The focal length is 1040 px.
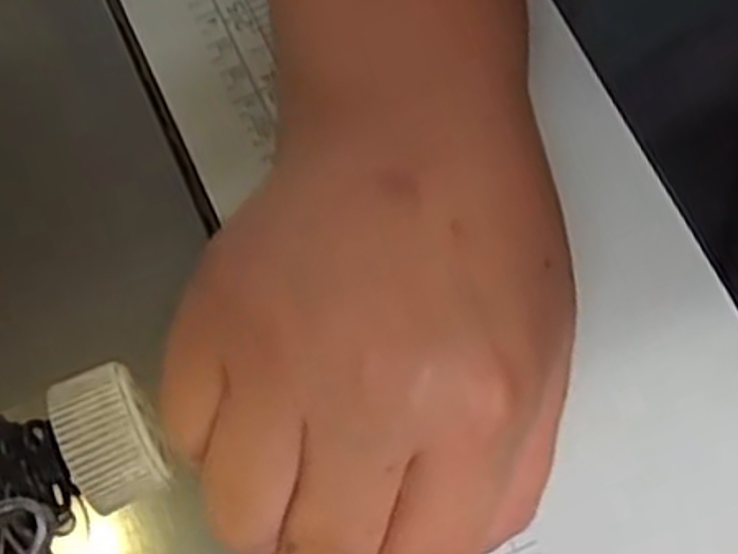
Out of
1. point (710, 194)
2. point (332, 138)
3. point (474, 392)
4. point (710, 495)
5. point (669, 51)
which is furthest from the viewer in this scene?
point (669, 51)

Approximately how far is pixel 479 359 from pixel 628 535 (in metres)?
0.09

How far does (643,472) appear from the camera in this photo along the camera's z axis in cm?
26.8

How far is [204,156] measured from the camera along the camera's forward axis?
0.971ft

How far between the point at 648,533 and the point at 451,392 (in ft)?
0.30

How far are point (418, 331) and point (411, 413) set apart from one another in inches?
0.64

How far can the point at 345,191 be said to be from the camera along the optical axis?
22.5cm

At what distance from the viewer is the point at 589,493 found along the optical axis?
26.7cm

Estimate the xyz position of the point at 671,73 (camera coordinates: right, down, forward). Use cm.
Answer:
(14.1, -9.5, 48.4)

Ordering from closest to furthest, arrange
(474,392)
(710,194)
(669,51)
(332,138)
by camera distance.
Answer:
(474,392)
(332,138)
(710,194)
(669,51)

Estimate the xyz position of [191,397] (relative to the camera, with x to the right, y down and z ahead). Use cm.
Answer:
(-3.8, 2.6, 22.3)

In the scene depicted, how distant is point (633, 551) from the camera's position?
264 millimetres

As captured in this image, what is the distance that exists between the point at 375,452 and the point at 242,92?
0.14 meters

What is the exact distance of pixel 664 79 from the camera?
18.99 inches

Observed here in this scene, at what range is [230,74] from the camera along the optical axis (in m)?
0.31

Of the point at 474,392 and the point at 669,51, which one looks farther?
the point at 669,51

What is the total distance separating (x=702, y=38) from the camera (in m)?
0.50

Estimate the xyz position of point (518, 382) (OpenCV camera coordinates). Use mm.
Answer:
(30, 21, 209)

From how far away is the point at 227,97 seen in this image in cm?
30.4

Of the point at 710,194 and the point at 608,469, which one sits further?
the point at 710,194

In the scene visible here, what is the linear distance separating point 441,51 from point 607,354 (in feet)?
0.30

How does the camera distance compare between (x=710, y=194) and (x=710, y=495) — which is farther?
(x=710, y=194)

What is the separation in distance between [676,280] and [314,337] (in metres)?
0.12
